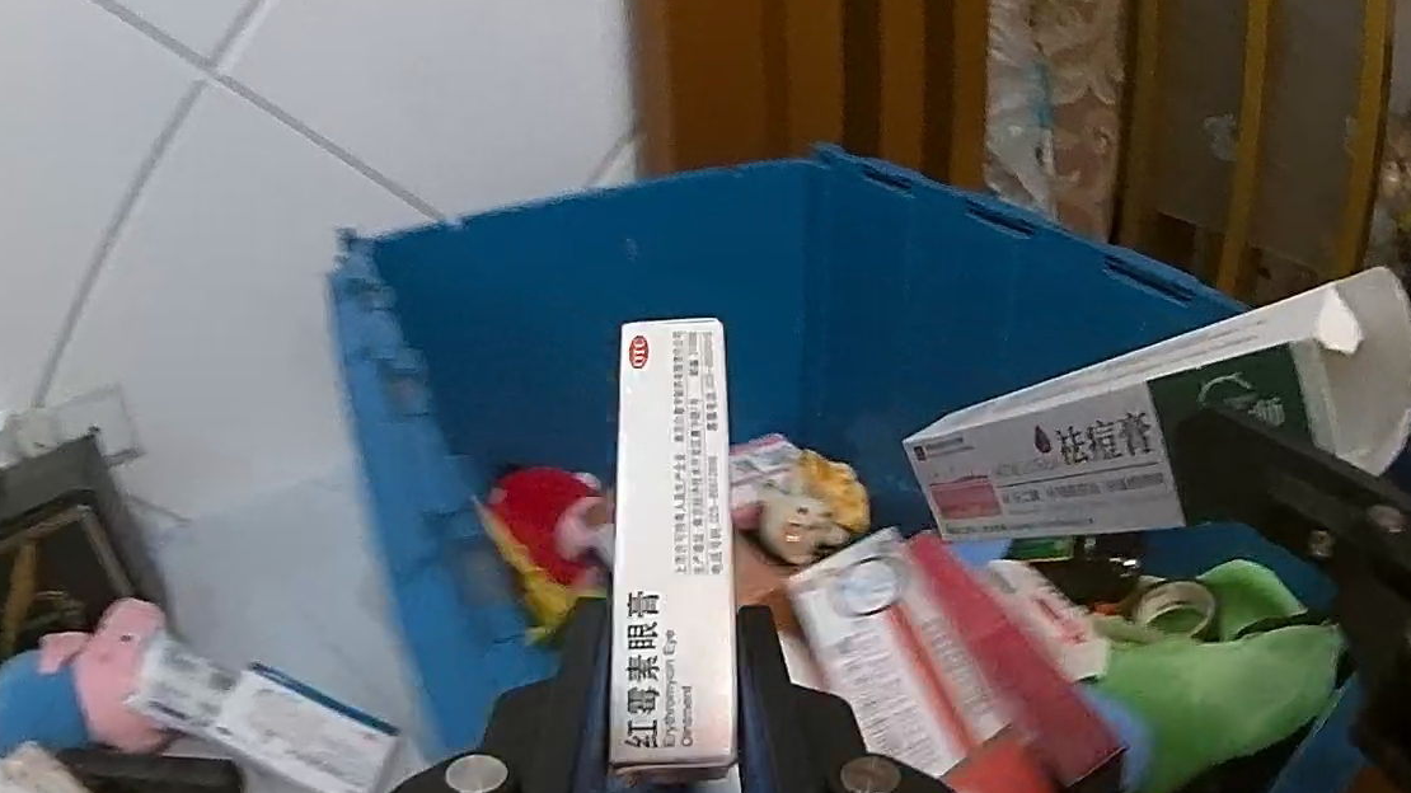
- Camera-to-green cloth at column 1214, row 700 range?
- 25.3 cm
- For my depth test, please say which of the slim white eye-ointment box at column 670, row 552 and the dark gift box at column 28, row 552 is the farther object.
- the dark gift box
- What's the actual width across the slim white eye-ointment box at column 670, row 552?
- 1.7 cm
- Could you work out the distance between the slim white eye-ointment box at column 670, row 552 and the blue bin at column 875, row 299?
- 52.7 cm
